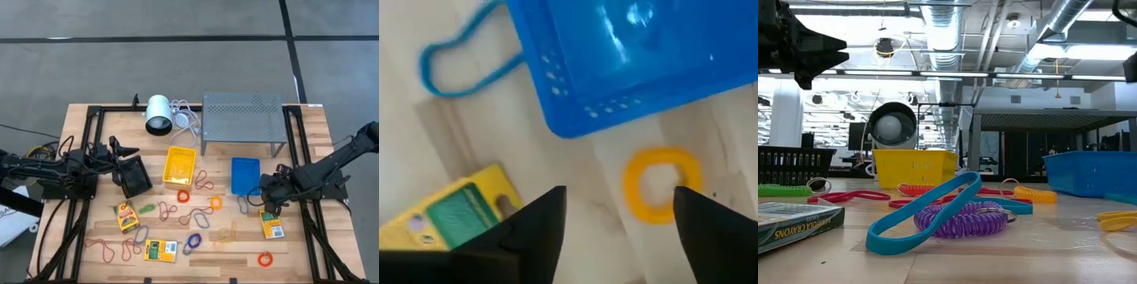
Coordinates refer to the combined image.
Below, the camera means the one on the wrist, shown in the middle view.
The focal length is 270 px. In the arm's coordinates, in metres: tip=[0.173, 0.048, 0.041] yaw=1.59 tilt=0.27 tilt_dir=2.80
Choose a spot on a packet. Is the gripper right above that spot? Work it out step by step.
Packet: at (445, 217)
Spot straight below the gripper: (603, 169)
Gap right in the image ≈ -0.093 m
Gap up in the image ≈ -0.025 m
Image right, in the arm's axes = (cos(yaw), sin(yaw)) = (cos(1.59), sin(1.59)) = (-0.019, 1.000)
Image up, in the arm's axes = (-sin(yaw), cos(yaw)) = (-1.000, -0.019)
Move = gap right · image right + gap up · image up = -0.093 · (-0.019, 1.000) + (-0.025) · (-1.000, -0.019) = (0.027, -0.093) m
Target = tip + move = (0.173, 0.048) + (0.027, -0.093) = (0.200, -0.045) m
Length of the move = √(0.027² + (-0.093)²) = 0.097 m
Lined up (within 0.02 m)? 0.097 ≥ 0.02, so no
